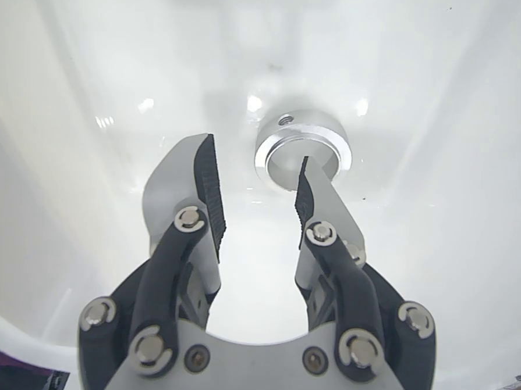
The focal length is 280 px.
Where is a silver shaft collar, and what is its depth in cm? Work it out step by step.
Location: (311, 133)
Edges: (255, 148), (351, 150)
Span in the image = sqrt((351 - 255)**2 + (150 - 148)**2) = 96 px
Physical span ~ 4.7 cm
Distance = focal length * physical span / span in the image = 280 * 4.7 / 96 = 13.7 cm
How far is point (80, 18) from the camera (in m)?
0.114
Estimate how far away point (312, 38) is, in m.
0.115
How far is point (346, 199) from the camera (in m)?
0.175
